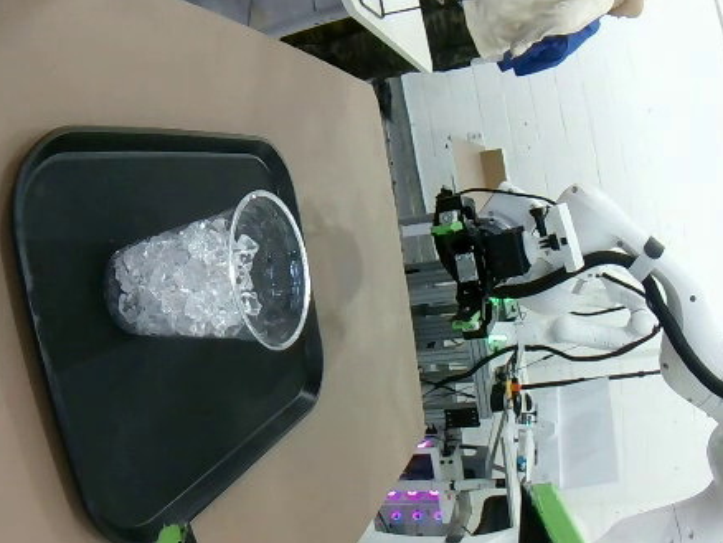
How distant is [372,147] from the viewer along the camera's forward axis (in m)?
0.891

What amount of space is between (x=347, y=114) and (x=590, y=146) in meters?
3.307

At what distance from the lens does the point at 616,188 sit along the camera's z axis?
3.651 meters

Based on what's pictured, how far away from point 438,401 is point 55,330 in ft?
8.109

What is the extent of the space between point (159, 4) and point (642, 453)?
4.287m

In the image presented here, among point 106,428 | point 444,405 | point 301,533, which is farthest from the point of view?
point 444,405

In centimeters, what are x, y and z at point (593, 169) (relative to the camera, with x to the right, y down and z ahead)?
(151.4, -69.0, 369.6)

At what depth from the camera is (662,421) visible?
374.0 cm

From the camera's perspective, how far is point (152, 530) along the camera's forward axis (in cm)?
35.0

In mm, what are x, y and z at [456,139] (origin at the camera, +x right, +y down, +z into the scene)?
(391, -549, 2422)

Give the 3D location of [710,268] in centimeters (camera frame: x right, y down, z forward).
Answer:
(228.1, -6.4, 346.1)

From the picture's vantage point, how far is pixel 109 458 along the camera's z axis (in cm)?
33.7

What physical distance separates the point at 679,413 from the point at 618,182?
1651 millimetres

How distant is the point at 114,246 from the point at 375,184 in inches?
21.99

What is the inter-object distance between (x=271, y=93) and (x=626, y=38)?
3.643 metres

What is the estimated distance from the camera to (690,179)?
344.7 cm

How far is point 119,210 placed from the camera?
0.375m

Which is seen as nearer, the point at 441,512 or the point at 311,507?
the point at 311,507

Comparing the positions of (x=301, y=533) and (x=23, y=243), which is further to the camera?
(x=301, y=533)

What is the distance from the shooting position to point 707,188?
3.411 m

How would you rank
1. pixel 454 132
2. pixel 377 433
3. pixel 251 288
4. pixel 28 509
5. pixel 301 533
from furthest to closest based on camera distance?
pixel 454 132, pixel 377 433, pixel 301 533, pixel 251 288, pixel 28 509

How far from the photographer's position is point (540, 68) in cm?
242.4

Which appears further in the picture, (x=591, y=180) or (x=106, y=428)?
(x=591, y=180)
